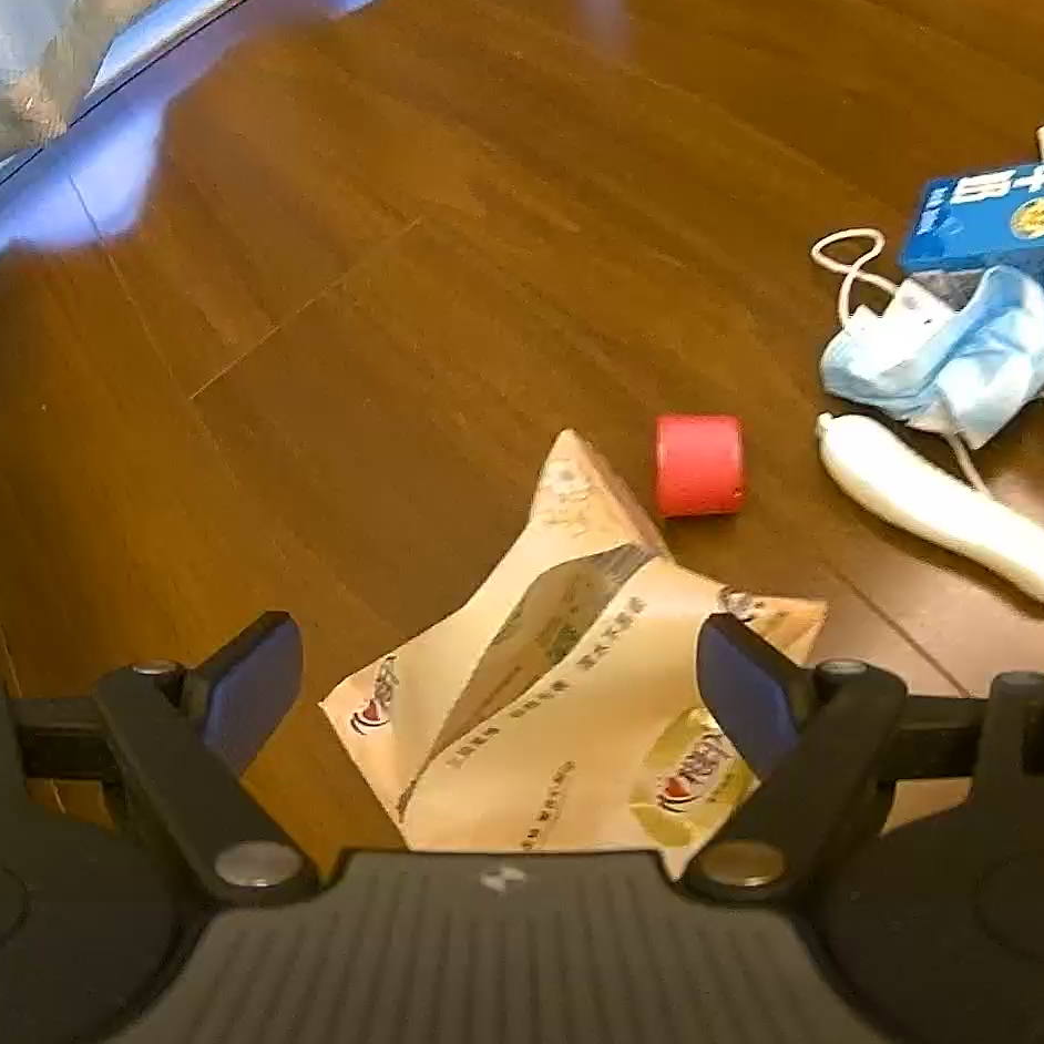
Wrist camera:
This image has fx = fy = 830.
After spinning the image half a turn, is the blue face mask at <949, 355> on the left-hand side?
Yes.
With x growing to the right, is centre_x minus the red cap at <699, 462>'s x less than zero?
Yes.
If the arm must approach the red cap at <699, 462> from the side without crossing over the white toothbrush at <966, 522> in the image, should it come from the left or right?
Left.
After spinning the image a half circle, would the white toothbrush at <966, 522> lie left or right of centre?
Left.
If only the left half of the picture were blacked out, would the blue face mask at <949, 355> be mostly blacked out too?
No.
